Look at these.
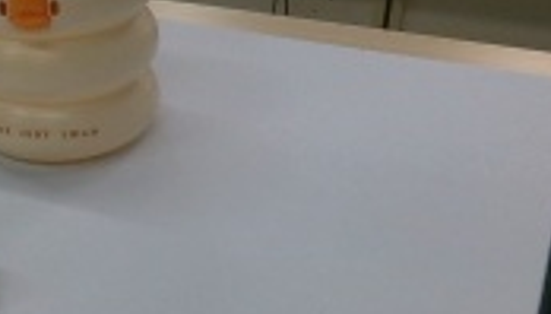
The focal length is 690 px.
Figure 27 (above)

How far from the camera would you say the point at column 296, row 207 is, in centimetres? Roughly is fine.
32
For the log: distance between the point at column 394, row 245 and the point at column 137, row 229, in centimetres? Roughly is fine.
11
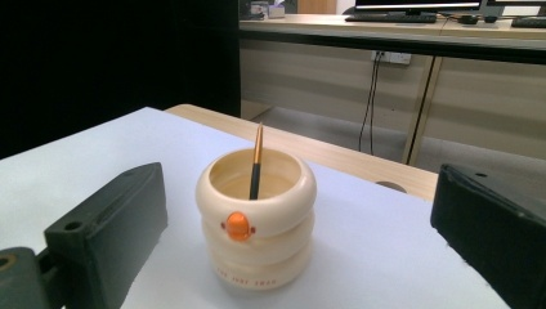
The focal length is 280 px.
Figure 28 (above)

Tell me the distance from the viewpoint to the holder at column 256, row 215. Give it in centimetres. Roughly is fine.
20
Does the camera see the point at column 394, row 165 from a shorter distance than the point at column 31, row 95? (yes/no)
yes
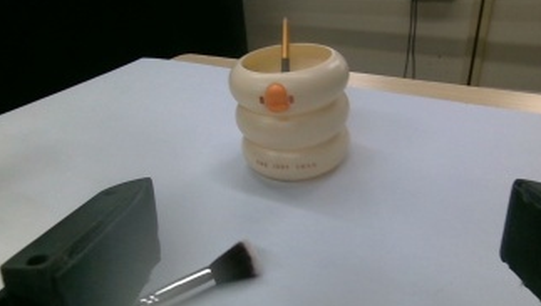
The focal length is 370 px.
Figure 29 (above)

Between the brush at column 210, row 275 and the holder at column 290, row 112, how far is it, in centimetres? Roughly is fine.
13
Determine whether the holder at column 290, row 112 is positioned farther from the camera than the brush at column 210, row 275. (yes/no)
yes
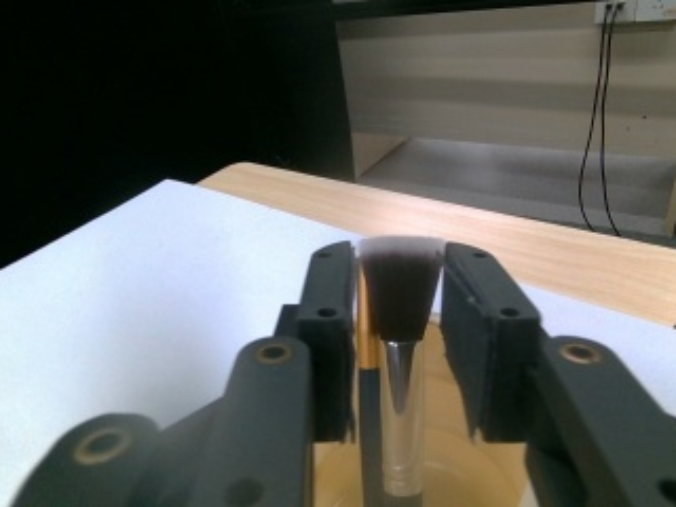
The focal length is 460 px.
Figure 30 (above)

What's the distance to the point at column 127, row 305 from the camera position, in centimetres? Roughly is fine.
36
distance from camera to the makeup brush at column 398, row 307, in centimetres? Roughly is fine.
9
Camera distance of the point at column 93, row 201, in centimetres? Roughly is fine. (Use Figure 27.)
31
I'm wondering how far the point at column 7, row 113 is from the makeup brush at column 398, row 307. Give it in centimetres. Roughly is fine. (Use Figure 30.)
122
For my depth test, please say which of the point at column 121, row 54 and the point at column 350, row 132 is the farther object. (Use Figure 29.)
point at column 121, row 54
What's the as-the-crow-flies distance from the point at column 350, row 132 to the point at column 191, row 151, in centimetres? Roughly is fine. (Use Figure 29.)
17
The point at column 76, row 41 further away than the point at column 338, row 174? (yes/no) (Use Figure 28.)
yes
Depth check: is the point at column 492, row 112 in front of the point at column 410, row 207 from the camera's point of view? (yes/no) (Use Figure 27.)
no
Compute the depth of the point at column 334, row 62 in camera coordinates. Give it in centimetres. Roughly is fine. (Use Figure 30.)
120
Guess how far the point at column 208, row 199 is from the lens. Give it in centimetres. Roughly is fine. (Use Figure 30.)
49
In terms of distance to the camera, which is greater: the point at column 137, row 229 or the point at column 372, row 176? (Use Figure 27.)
point at column 372, row 176
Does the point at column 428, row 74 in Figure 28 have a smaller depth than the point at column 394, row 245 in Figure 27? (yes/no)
no
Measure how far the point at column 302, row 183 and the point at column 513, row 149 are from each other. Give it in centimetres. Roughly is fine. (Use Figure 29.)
20
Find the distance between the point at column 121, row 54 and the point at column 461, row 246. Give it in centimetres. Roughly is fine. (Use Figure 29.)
131
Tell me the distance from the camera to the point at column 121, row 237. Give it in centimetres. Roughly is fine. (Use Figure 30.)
46
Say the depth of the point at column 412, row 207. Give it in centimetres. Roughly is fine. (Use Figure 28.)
34
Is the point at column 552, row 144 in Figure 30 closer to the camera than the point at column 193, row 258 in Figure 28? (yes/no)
no
